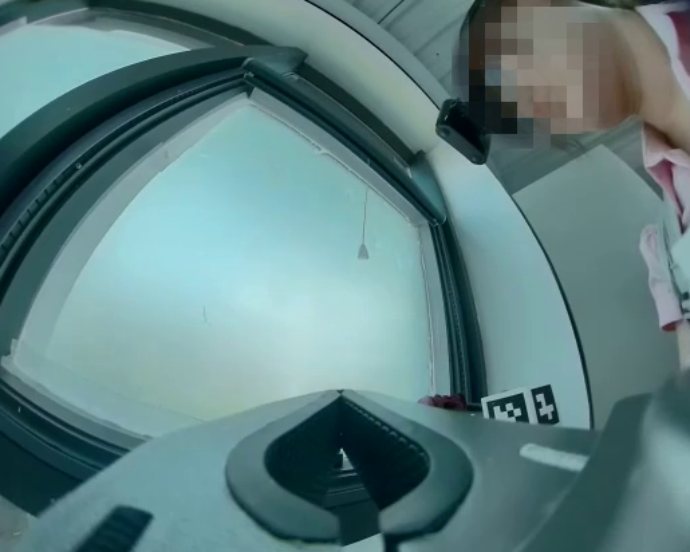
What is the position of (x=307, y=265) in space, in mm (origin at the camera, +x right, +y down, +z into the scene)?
(-67, -19, 362)

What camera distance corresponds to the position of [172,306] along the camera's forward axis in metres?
0.20

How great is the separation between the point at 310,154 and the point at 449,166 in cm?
78.0

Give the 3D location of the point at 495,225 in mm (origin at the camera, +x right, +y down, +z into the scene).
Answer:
(529, -185, 629)

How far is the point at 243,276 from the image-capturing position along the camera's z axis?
0.28 meters

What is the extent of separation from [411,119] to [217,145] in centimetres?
111.9

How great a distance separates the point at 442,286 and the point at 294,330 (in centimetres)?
48.9

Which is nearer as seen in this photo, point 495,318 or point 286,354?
point 286,354

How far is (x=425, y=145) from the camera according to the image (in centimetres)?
111.3

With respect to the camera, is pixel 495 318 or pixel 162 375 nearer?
pixel 162 375

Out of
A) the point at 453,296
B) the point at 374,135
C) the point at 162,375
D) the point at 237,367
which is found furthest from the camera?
the point at 374,135

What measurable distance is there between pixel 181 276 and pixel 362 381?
33.2 centimetres

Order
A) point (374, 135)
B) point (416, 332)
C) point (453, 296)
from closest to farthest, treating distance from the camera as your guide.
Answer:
point (416, 332)
point (453, 296)
point (374, 135)

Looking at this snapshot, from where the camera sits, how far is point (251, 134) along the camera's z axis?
1.341ft

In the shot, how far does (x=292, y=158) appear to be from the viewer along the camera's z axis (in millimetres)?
466

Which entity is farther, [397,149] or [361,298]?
[397,149]

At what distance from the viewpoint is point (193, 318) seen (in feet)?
0.69

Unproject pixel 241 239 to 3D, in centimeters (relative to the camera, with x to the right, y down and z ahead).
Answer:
(-16.2, -6.1, 29.8)

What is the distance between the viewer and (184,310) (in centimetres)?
20.6

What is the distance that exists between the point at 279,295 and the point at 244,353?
102 mm

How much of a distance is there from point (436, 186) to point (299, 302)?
2.955ft

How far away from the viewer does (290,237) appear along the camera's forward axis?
36.2 centimetres

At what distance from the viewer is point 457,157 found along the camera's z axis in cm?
91.4
